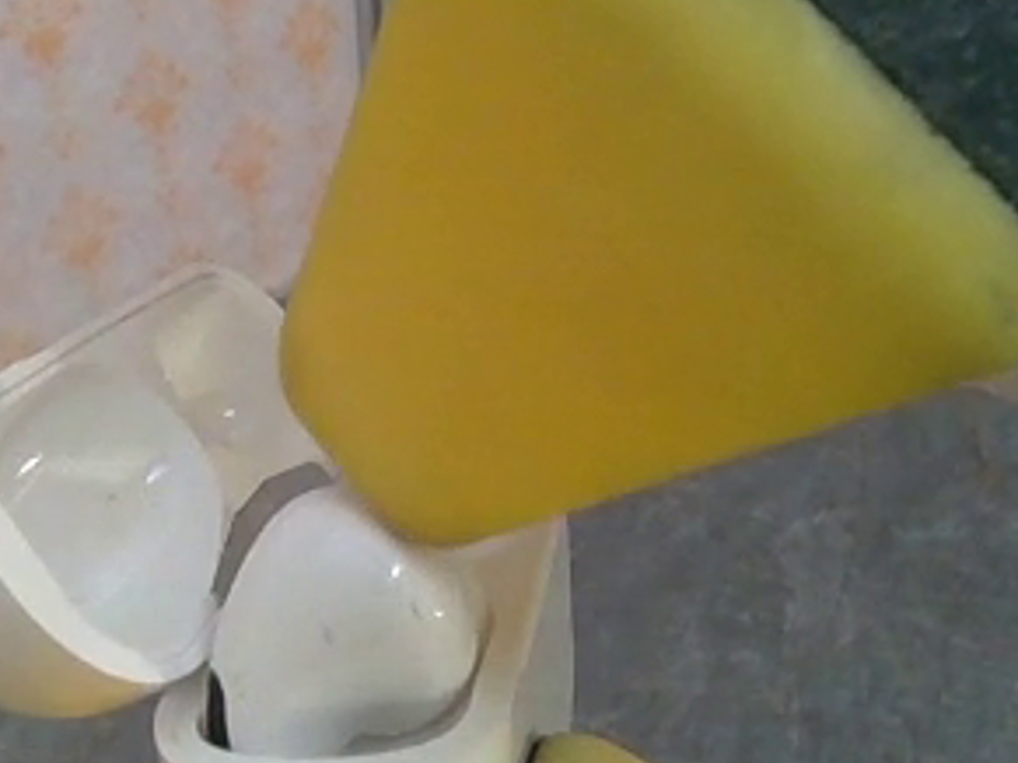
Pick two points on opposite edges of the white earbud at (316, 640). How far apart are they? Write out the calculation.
True size ≈ 1.5 cm
Edges: (231, 578), (438, 728)
Size in the image = √((438 - 231)² + (728 - 578)²) = 256 px
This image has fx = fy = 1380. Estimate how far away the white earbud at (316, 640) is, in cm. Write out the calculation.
Distance = focal length · true size / size in the image = 1380 · 1.5 / 256 = 8.1 cm
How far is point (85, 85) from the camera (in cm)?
78.8
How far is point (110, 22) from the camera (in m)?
0.792
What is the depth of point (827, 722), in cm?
53.1
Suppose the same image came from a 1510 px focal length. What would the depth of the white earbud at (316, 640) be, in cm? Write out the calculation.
Distance = focal length · true size / size in the image = 1510 · 1.5 / 256 = 8.8 cm
